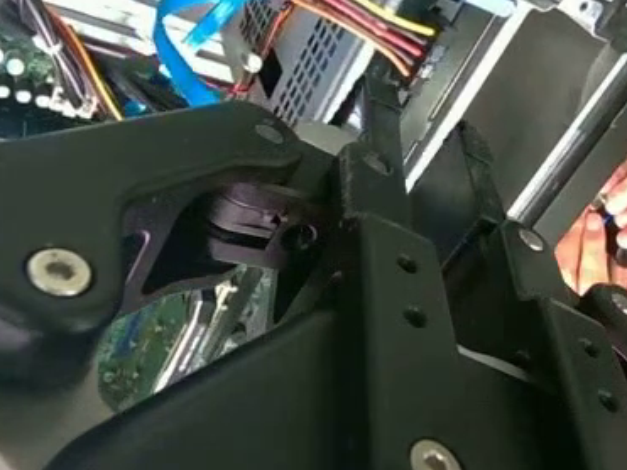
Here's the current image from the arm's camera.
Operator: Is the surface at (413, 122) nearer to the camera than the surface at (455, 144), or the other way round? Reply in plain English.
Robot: The surface at (455, 144) is in front.
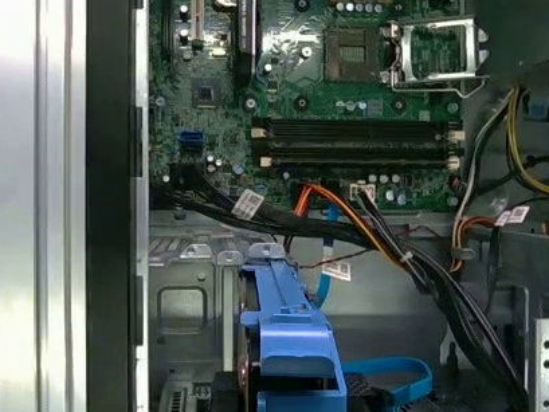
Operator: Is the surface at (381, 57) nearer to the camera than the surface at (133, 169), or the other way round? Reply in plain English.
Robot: The surface at (133, 169) is in front.
